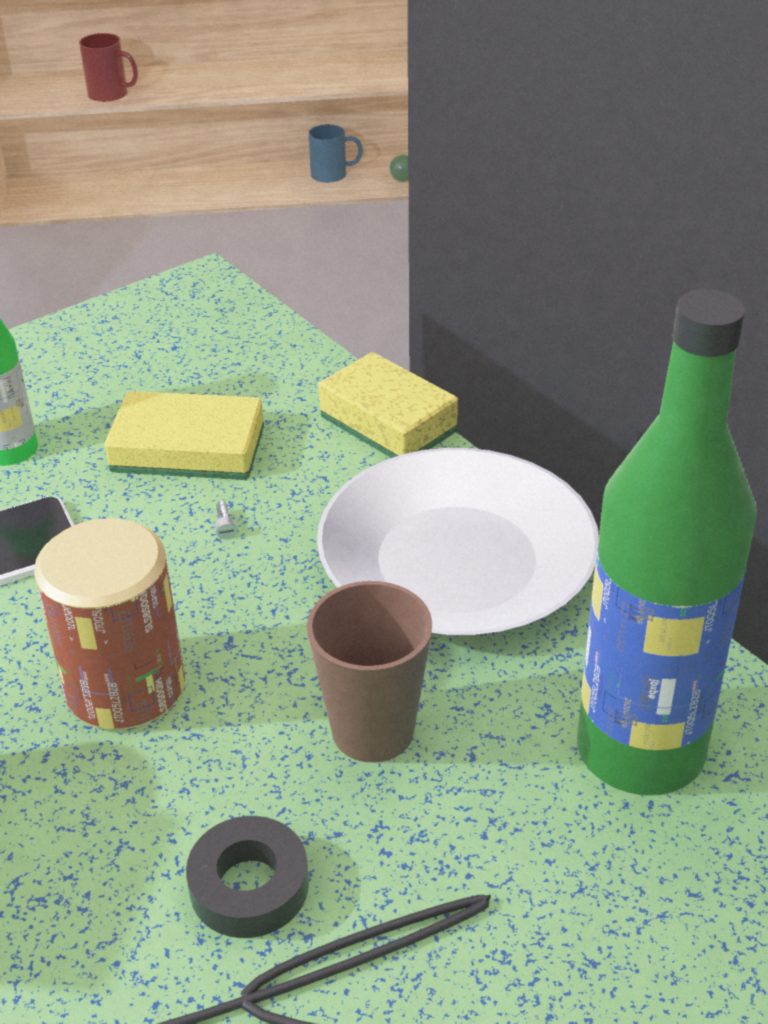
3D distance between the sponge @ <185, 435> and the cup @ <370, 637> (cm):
26.9
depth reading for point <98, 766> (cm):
81.6
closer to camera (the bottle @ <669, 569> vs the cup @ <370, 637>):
bottle
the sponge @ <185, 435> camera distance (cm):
101.3
